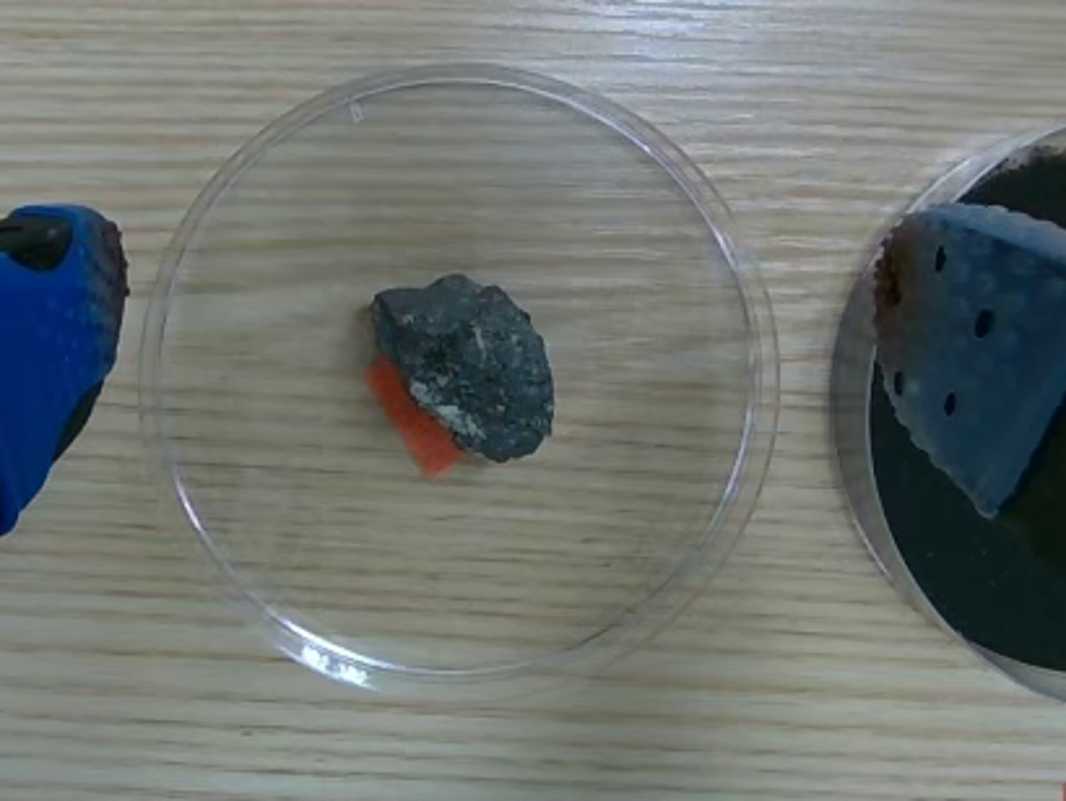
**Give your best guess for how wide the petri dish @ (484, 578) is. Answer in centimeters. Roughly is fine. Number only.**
10

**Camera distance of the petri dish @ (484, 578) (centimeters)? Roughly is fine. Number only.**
16

